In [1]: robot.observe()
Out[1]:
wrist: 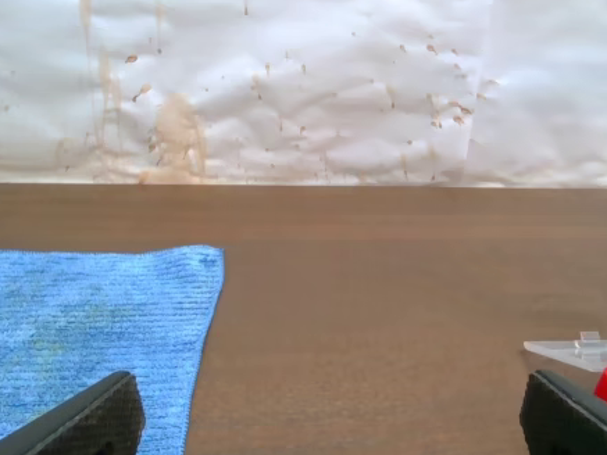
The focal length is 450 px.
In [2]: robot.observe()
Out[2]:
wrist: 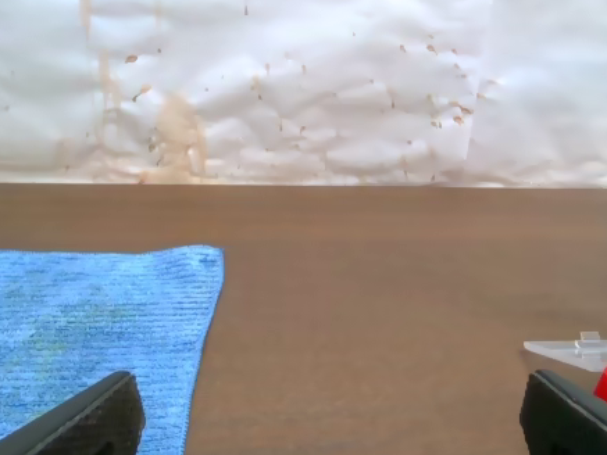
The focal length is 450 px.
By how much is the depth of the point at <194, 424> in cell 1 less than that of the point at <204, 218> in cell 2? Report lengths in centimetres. 24.3 cm.
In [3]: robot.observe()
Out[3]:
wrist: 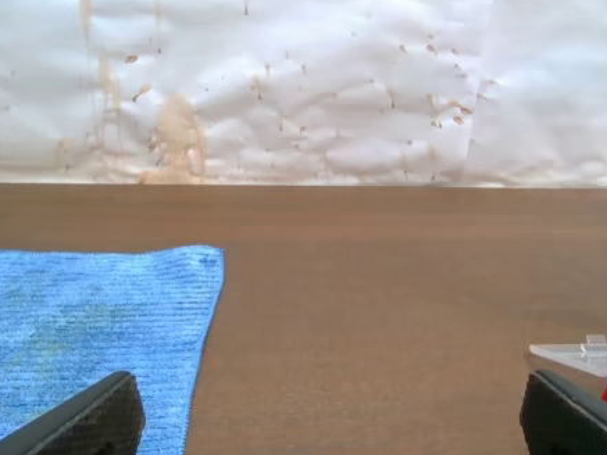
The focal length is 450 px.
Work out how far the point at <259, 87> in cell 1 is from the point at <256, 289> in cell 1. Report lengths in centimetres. 28.1 cm.
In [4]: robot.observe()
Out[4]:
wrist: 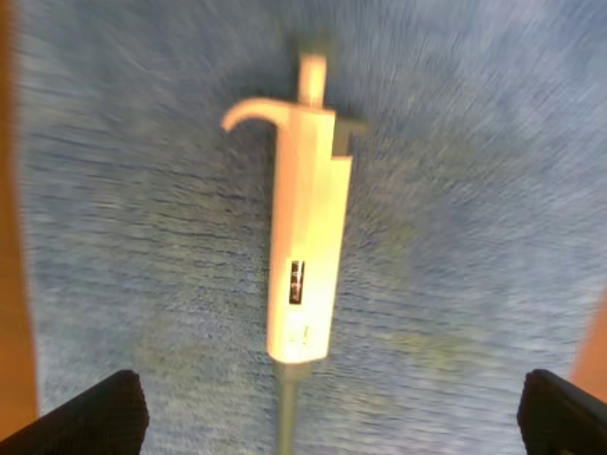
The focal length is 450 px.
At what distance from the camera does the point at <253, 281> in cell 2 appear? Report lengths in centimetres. 42.4 cm.
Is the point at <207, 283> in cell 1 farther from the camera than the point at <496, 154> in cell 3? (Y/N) N.
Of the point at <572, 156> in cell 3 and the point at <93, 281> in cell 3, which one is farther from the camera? The point at <572, 156> in cell 3.
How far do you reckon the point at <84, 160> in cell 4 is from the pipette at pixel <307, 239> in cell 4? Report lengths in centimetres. 11.9 cm.
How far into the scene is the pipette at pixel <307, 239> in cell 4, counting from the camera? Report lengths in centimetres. 20.7 cm.
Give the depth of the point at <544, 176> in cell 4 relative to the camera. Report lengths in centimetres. 21.0 cm.
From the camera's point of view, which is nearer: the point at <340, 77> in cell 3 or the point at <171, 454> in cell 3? The point at <171, 454> in cell 3.
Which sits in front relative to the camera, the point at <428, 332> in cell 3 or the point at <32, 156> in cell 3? The point at <428, 332> in cell 3.
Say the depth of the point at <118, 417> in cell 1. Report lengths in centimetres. 9.2 cm.
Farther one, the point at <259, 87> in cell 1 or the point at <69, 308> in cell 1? The point at <259, 87> in cell 1.
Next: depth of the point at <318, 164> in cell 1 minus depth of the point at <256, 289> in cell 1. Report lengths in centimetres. 20.5 cm.
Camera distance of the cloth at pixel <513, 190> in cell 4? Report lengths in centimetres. 21.3 cm.
